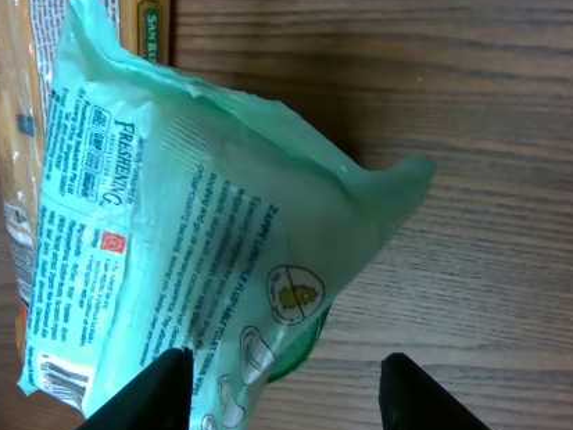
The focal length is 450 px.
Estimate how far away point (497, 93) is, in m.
0.163
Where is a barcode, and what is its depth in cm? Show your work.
Location: (65, 383)
Edges: (42, 375), (85, 393)
Apparent size = √((85 − 42)² + (393 − 375)²) = 47 px
Actual size ≈ 1.3 cm
Distance from the camera = focal length × actual size / apparent size = 450 × 1.3 / 47 = 12.4 cm
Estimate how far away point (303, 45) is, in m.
0.175
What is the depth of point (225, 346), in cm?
9.5
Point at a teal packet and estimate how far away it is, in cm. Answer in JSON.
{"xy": [217, 222], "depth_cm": 8.5}
